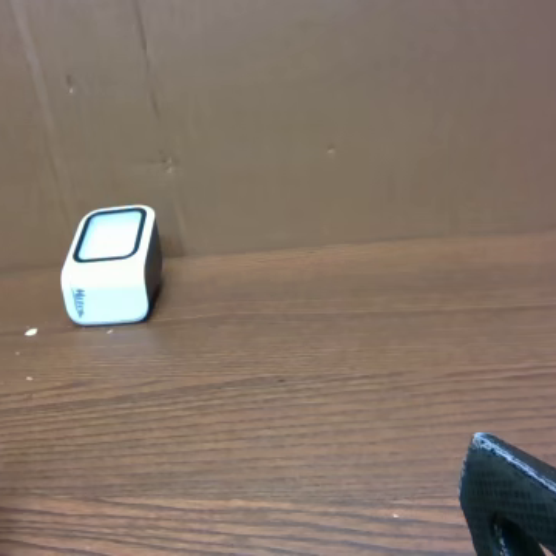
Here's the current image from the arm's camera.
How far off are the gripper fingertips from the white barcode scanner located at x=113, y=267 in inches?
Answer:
16.6 inches
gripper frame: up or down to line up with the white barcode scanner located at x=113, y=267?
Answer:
down
